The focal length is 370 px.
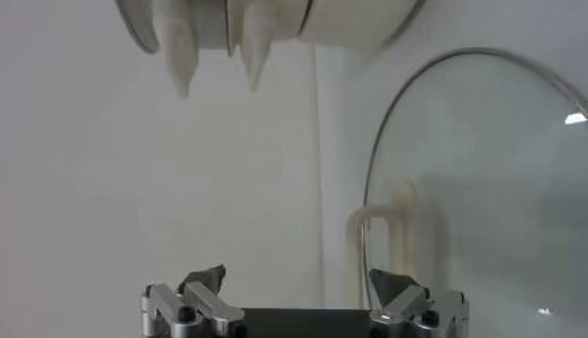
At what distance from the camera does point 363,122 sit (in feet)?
1.350

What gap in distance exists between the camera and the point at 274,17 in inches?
10.28

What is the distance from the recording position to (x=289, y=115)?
61.4 centimetres

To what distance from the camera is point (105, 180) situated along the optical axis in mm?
574

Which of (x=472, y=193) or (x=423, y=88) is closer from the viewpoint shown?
(x=472, y=193)

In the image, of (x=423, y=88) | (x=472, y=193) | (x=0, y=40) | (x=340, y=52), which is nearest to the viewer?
(x=472, y=193)

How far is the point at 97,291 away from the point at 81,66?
355 mm

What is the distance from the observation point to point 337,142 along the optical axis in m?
0.509

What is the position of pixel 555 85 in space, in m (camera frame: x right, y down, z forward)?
(0.122, -0.038, 0.177)

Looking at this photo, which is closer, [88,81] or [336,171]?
[336,171]

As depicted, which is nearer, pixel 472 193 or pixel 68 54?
pixel 472 193

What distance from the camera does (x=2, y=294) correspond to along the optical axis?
0.541 m

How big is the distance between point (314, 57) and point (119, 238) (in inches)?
16.82

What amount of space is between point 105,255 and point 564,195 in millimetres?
586

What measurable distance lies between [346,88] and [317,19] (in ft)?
0.625

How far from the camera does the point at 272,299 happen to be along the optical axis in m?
0.580

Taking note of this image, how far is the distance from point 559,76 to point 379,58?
0.202m

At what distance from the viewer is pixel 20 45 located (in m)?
0.563

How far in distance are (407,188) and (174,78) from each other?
20.0 centimetres

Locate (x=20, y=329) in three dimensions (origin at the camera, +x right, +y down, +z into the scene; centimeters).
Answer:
(-42.0, 24.6, 54.0)

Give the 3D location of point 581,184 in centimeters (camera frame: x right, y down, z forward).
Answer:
(12.8, 0.7, 16.7)

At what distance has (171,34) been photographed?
24.0 cm

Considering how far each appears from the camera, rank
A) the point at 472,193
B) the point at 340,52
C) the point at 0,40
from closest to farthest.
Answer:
the point at 472,193 → the point at 340,52 → the point at 0,40
